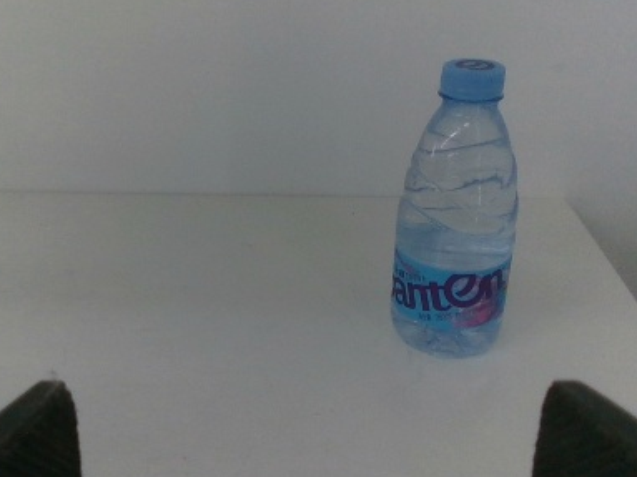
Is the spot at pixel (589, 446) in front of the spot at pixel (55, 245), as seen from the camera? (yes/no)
yes
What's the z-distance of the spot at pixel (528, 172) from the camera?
That's 644 mm.
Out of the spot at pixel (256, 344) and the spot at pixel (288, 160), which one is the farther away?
The spot at pixel (288, 160) is the farther one.
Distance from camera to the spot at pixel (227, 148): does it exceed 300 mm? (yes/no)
yes
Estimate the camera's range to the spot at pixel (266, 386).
Roughly 424 mm.
